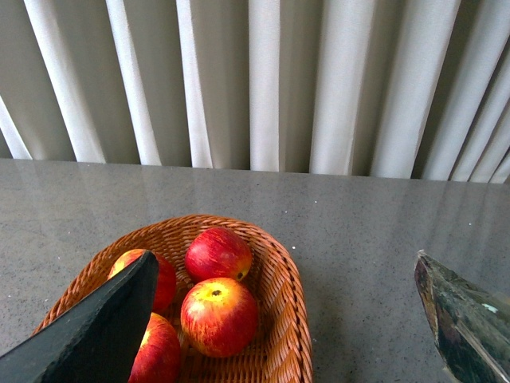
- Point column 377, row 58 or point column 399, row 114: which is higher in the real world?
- point column 377, row 58
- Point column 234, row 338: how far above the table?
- about 6.7 centimeters
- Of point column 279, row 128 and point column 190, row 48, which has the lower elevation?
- point column 279, row 128
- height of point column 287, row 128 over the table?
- about 9.3 centimeters
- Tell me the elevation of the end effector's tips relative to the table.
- about 24.1 centimeters
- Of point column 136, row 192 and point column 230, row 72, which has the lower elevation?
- point column 136, row 192
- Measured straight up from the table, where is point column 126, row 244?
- about 6.6 centimeters
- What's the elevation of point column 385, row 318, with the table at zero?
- about 0.0 centimeters
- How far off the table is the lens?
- about 31.2 centimeters
